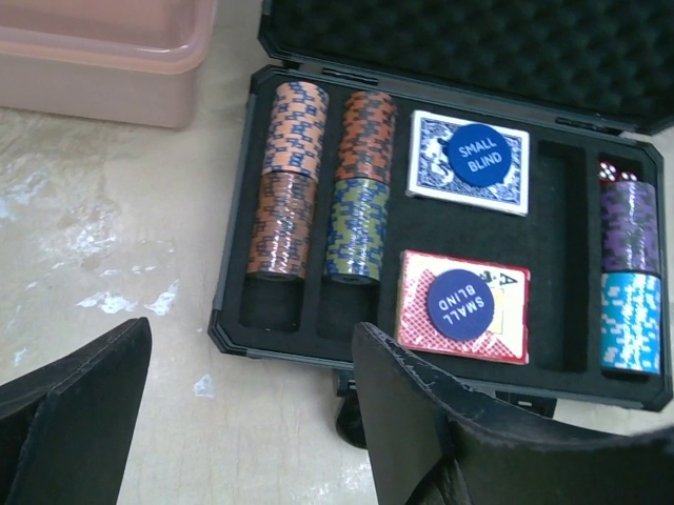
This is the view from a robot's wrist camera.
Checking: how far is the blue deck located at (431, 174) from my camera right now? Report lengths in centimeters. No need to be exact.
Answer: 32
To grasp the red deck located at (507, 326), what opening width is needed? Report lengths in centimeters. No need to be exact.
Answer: 6
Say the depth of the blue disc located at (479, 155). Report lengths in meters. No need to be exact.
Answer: 0.32
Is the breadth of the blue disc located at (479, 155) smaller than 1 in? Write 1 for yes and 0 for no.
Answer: 0
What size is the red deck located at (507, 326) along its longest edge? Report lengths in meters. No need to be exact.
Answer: 0.09
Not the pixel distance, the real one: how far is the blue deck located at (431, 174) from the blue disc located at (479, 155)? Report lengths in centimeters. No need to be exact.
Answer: 4
